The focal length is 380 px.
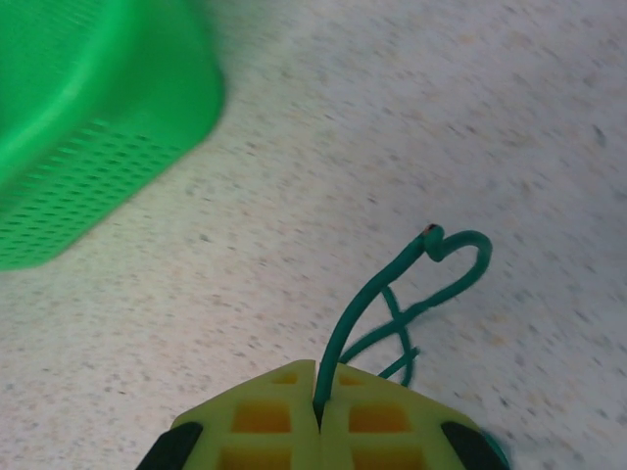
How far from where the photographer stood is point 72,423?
0.235 meters

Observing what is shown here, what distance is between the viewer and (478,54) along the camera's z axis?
0.171 metres

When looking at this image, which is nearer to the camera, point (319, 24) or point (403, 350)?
point (403, 350)

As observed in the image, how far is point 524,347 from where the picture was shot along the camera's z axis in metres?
0.145

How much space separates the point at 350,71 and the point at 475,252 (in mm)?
110

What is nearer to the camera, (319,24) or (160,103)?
(160,103)

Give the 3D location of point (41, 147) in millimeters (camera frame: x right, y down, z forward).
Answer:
(-102, -34, 141)

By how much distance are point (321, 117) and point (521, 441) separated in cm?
16.7

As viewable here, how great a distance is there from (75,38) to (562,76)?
1.099ft

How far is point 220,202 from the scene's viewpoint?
8.53 inches

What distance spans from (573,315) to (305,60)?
17.6cm

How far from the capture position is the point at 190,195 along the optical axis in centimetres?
22.7

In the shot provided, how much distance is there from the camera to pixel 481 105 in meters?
0.167

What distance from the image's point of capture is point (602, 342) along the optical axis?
0.446ft

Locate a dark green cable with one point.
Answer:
(345, 328)

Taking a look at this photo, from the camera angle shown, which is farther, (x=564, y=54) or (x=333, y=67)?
(x=333, y=67)

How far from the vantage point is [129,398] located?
0.220 m

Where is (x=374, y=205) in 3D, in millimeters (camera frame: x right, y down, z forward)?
(28, -16, 180)
